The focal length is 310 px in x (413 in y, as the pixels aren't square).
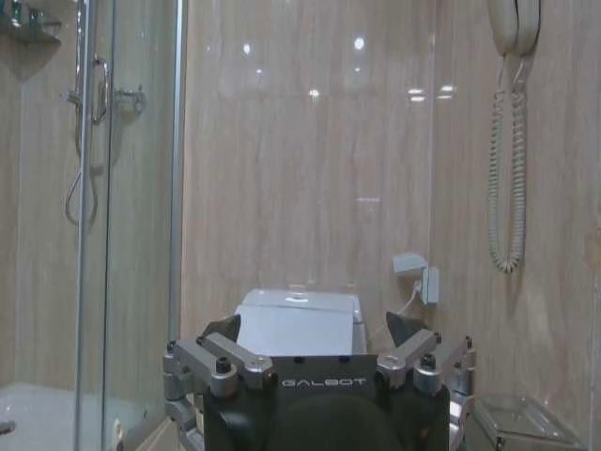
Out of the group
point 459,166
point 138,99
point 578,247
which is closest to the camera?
point 578,247

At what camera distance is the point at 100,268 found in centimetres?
97.8

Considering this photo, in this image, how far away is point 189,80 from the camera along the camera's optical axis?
4.543 ft

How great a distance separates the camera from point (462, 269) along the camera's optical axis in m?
0.86

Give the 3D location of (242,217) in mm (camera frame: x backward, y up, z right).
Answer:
(-1312, 51, -259)

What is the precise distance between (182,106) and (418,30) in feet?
3.41

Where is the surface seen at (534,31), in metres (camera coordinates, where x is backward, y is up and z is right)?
(-0.505, 0.255, 0.390)

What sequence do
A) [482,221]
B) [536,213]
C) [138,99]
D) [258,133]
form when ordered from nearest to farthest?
1. [536,213]
2. [482,221]
3. [138,99]
4. [258,133]

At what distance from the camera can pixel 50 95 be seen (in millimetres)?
1519

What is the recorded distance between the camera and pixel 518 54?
1.818 feet

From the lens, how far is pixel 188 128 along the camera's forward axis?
4.522 ft

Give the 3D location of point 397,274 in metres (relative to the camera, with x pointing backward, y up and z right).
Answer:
(-1.179, -0.121, 0.368)

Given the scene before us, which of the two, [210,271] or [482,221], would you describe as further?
[210,271]

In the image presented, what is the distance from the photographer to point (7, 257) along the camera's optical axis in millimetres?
1476

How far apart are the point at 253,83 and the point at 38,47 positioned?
1.19m

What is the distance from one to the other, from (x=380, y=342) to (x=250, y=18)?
1169 millimetres

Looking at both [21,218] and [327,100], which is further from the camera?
[21,218]

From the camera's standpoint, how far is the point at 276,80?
131.2 centimetres

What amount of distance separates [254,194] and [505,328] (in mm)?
977

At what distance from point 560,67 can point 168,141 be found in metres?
1.32

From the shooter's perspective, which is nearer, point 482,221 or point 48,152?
point 482,221

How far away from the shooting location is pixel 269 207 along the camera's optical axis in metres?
1.29

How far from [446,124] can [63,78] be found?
5.890 ft
